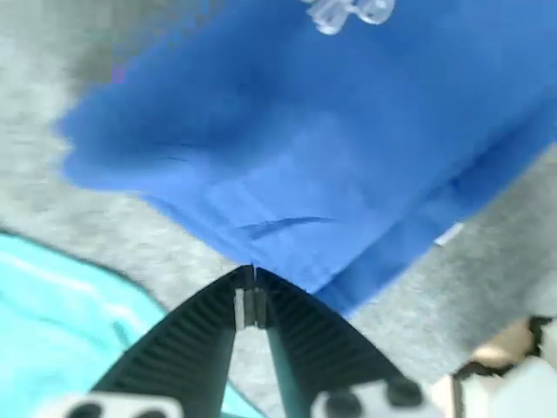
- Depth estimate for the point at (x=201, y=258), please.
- 17 centimeters.
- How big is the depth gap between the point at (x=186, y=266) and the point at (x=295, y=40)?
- 4 centimeters.
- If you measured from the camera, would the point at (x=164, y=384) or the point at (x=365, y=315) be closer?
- The point at (x=164, y=384).
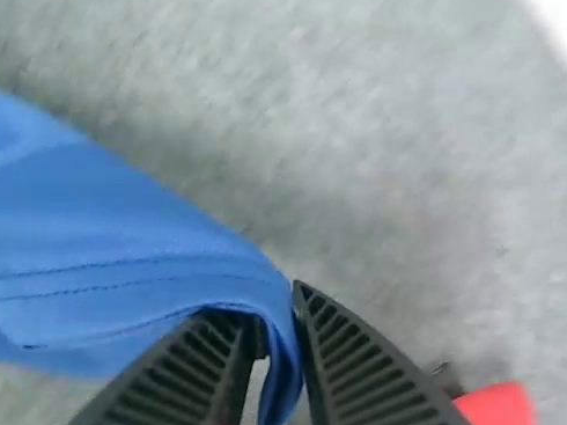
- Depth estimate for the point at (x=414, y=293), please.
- 35 centimeters.
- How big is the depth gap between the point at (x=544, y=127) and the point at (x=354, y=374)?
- 30 centimeters.
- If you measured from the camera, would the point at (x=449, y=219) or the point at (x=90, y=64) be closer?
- The point at (x=90, y=64).
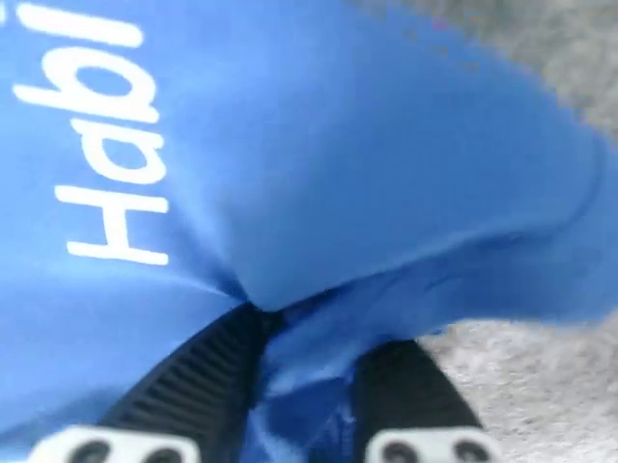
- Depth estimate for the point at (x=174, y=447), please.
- 7 centimeters.
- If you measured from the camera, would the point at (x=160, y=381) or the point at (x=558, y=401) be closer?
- The point at (x=160, y=381).
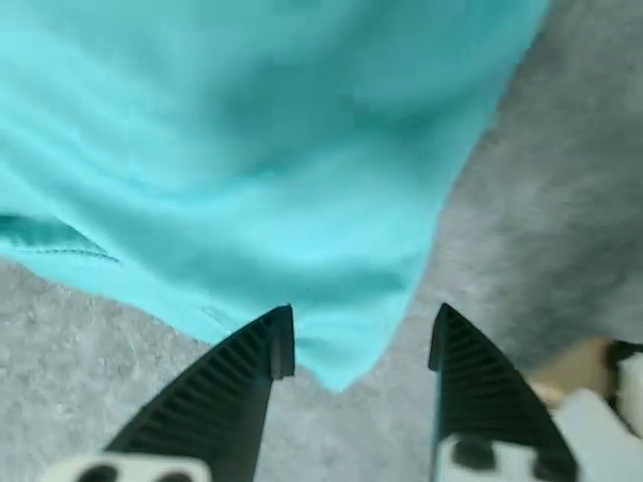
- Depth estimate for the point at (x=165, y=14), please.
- 13 centimeters.
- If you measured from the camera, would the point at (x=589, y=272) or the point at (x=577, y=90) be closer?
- The point at (x=577, y=90).
